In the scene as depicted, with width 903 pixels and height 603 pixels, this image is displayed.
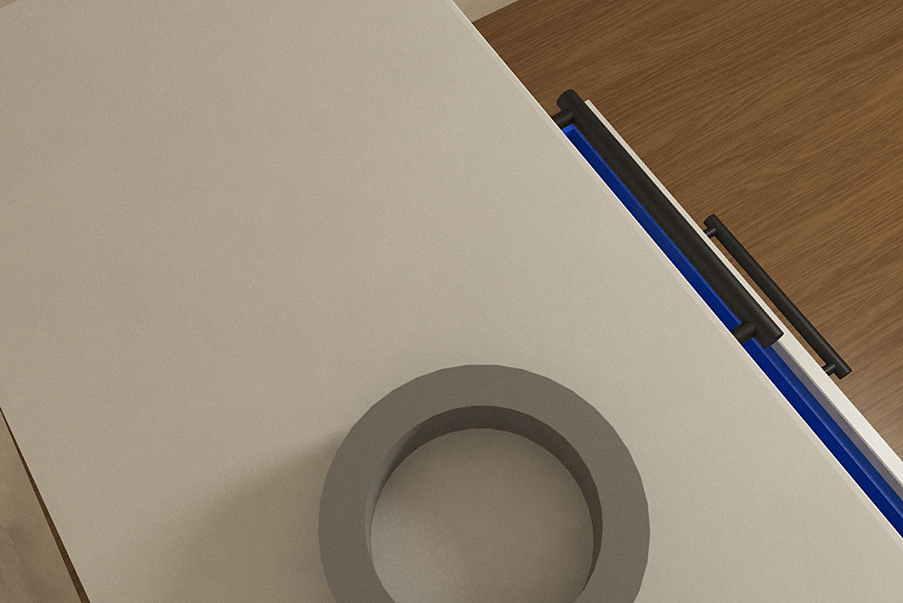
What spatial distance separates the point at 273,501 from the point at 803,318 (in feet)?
1.627

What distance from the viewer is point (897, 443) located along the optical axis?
0.827 m

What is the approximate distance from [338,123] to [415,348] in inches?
4.23

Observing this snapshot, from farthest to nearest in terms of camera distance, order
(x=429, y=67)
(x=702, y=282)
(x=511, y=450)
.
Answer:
(x=702, y=282)
(x=429, y=67)
(x=511, y=450)

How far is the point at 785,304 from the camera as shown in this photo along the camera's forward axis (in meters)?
0.722

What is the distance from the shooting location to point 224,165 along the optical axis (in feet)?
1.317

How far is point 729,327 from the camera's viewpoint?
71.1 cm

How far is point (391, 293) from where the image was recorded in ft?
1.232

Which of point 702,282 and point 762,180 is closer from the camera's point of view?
point 702,282

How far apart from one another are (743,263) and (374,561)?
1.610 feet

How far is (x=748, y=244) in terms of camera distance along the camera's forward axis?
35.88 inches

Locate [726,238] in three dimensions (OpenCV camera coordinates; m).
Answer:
(0.210, -0.048, 0.747)

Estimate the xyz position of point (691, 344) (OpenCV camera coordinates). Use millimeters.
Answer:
(89, 16, 365)

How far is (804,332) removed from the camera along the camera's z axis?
0.714 m

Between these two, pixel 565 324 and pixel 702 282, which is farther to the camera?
pixel 702 282

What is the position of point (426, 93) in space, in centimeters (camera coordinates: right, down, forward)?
(-1.1, -8.8, 41.7)

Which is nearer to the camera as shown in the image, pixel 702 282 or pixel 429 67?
pixel 429 67

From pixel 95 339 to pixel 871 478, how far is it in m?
0.507

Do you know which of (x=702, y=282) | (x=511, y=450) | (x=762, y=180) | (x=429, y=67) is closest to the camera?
(x=511, y=450)

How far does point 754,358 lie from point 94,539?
1.641 feet

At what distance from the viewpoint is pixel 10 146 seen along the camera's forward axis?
406 millimetres

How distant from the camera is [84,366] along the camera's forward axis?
0.363 metres
